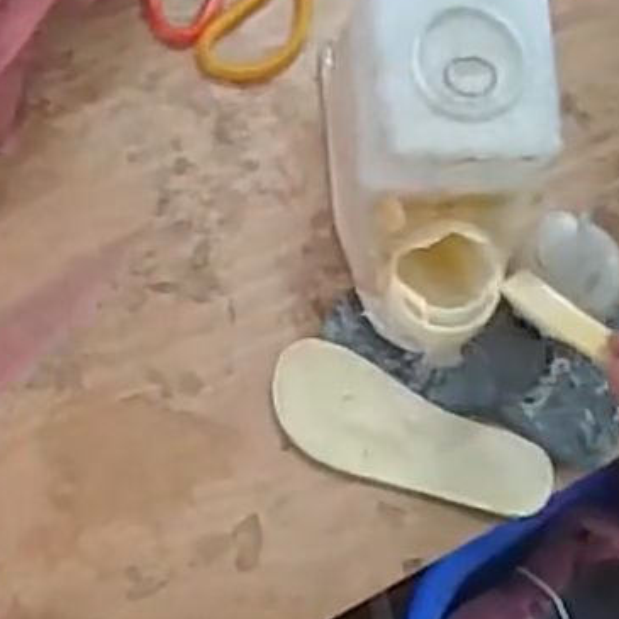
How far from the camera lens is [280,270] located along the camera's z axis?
0.68 m

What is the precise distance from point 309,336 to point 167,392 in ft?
0.31

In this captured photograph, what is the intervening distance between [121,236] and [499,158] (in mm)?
236

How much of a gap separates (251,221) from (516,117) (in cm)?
18.0

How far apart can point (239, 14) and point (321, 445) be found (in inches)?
11.18

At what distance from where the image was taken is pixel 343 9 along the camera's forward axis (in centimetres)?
70.8

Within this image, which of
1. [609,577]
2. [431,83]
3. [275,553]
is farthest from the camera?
[609,577]

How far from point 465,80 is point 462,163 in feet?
0.15

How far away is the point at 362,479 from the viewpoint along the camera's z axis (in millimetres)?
660

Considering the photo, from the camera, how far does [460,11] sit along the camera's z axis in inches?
23.44

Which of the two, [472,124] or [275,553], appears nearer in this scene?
[472,124]

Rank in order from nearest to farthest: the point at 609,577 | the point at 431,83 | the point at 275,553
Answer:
the point at 431,83 < the point at 275,553 < the point at 609,577

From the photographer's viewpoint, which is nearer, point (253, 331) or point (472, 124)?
point (472, 124)

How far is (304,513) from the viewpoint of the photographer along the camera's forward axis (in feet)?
2.14

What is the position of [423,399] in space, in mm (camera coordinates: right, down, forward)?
(71, 57, 673)

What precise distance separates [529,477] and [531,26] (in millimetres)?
273

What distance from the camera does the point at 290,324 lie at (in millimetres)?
668

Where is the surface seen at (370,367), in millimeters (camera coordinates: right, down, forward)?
(38, 36, 665)

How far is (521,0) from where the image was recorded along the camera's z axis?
600 mm

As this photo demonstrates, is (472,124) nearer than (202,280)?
Yes

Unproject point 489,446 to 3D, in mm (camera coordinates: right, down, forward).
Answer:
(113, 87, 677)

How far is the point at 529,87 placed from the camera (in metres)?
0.59

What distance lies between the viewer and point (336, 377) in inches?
25.93
